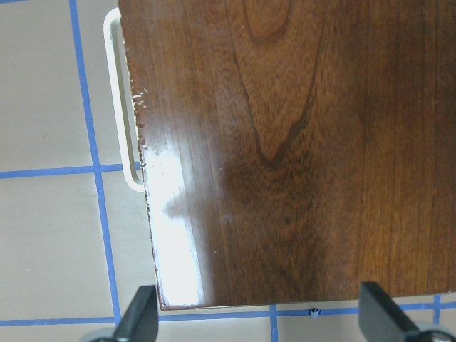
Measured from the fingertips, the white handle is 253 millimeters away.
